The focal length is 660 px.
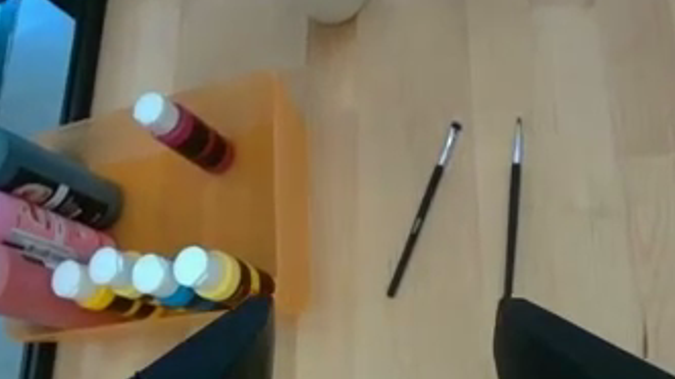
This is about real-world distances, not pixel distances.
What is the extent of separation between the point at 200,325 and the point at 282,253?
0.123 meters

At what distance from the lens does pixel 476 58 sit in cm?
51.4

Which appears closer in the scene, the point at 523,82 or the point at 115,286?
the point at 115,286

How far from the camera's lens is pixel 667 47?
1.508ft

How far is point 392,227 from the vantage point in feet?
1.623

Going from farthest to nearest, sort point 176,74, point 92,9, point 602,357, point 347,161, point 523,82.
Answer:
point 92,9 > point 176,74 > point 347,161 > point 523,82 > point 602,357

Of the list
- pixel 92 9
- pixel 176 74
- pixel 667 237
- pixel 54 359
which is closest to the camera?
pixel 667 237

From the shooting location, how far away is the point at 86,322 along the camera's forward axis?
1.652 ft

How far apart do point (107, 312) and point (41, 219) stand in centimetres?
9.0

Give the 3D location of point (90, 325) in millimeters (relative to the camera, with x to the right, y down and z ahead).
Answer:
(-193, 106, 506)

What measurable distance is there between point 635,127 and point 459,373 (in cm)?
20.4

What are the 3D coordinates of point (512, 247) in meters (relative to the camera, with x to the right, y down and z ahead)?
(0.120, 0.040, 0.454)

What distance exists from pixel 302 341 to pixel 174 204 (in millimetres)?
179

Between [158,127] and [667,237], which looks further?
[158,127]

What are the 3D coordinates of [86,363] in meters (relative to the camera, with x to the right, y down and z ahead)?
(-0.218, 0.152, 0.562)

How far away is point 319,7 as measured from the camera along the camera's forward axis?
546 millimetres

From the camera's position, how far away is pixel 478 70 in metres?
0.510

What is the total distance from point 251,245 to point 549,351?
46.4cm

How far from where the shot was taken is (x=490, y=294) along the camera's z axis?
0.451m

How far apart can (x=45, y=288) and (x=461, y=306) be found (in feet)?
0.986

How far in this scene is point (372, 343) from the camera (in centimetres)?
47.1

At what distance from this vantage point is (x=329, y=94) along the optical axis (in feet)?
1.825

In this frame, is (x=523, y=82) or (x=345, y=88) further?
(x=345, y=88)
